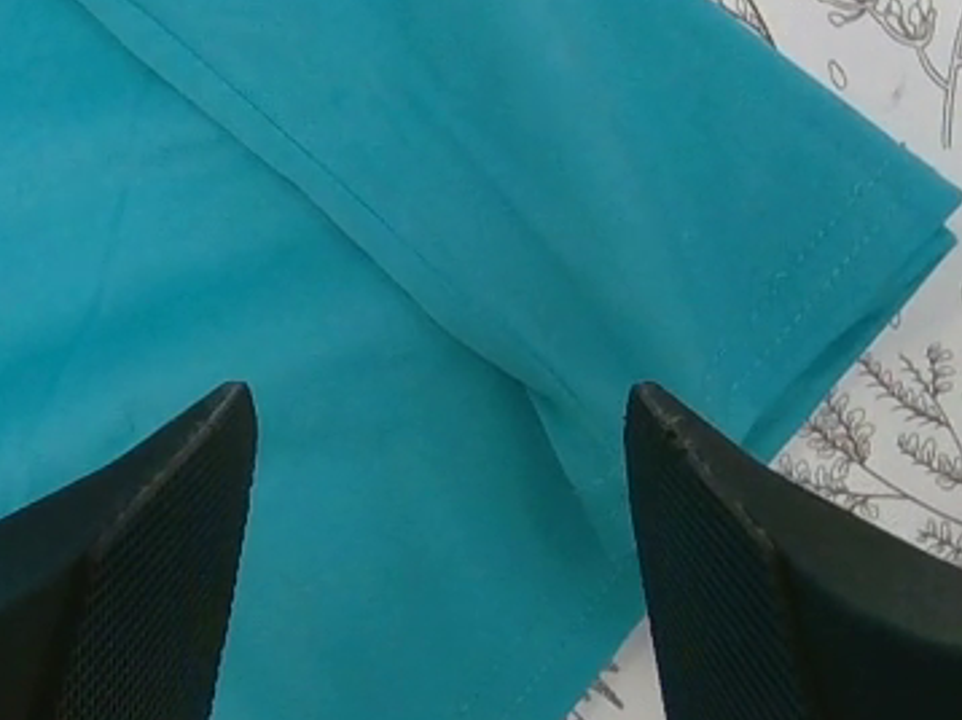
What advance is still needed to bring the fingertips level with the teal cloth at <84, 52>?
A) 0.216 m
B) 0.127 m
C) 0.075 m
B

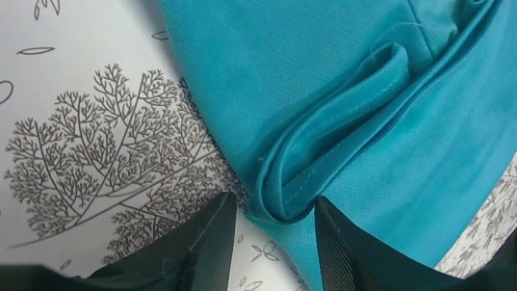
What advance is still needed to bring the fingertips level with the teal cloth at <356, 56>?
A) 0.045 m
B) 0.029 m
A

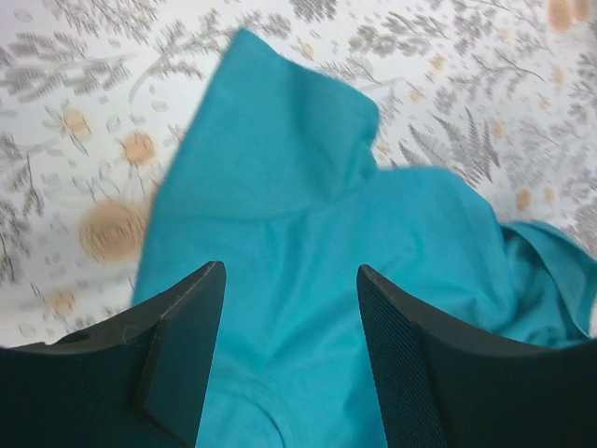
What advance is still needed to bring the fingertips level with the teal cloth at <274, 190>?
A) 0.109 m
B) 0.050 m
A

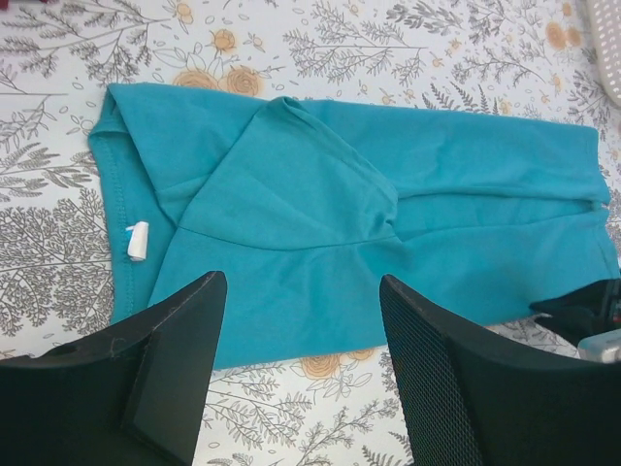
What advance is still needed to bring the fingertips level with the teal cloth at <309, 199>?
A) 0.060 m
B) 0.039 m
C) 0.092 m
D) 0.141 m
D

